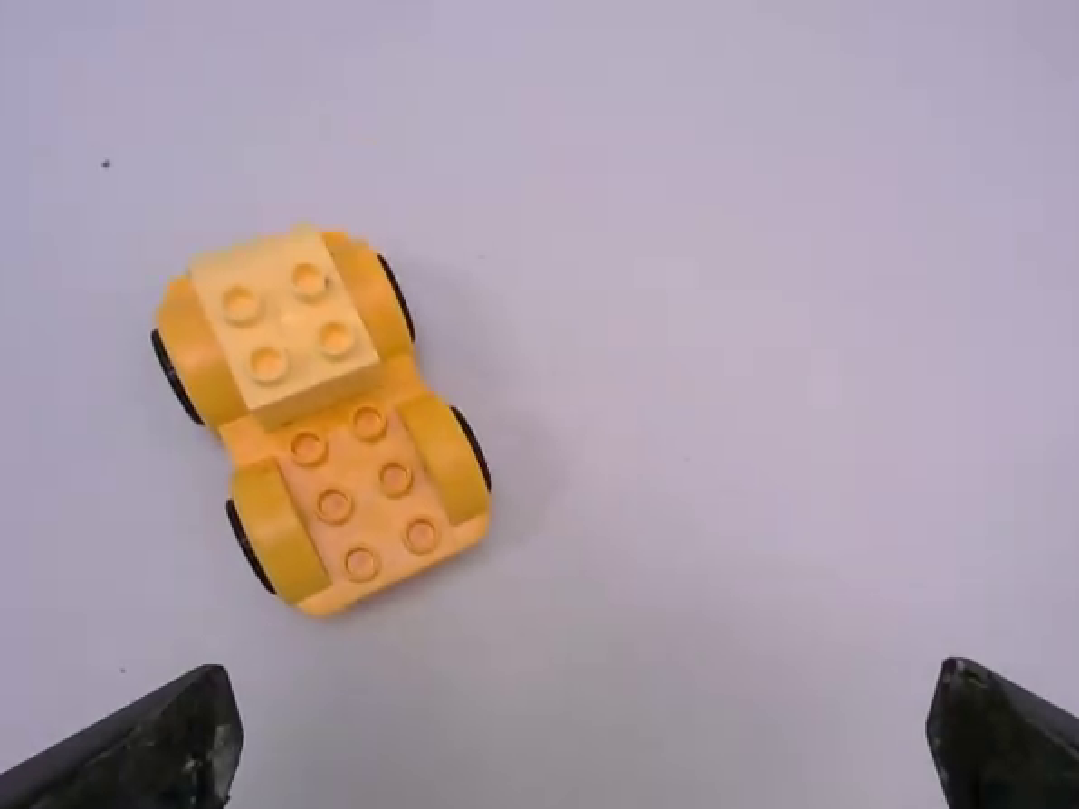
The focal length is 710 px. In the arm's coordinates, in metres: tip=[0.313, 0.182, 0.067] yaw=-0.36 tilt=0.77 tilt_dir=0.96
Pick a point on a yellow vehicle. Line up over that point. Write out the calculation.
Yellow vehicle: at (335, 426)
Where the gripper would land: (497, 677)
Offset right in the picture ≈ -0.046 m
Offset up in the picture ≈ 0.062 m
Picture right, in the arm's axes = (cos(yaw), sin(yaw)) = (cos(-0.36), sin(-0.36)) = (0.936, -0.352)
Picture up, in the arm's axes = (-sin(yaw), cos(yaw)) = (0.352, 0.936)
Move = offset right × picture right + offset up × picture up = -0.046 × (0.936, -0.352) + 0.062 × (0.352, 0.936) = (-0.021, 0.074) m
Goal = tip + move = (0.313, 0.182) + (-0.021, 0.074) = (0.292, 0.256) m
Length of the move = √((-0.021)² + 0.074²) = 0.077 m
Lined up before the move (within 0.02 m)? 0.077 ≥ 0.02, so no
